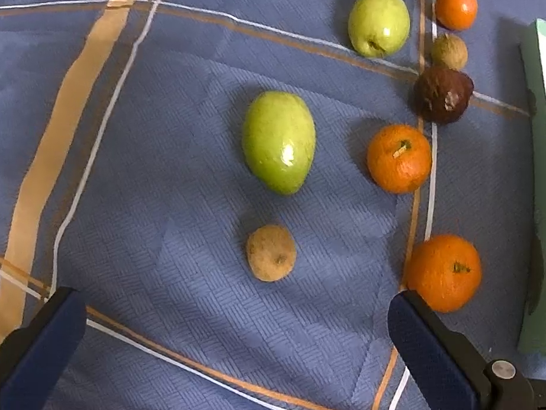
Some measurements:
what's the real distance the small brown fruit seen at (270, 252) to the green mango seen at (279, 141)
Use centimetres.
5.2
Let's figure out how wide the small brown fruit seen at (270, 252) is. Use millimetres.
24
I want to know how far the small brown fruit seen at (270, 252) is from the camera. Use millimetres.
166
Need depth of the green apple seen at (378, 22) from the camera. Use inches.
7.3
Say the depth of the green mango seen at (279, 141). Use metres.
0.166
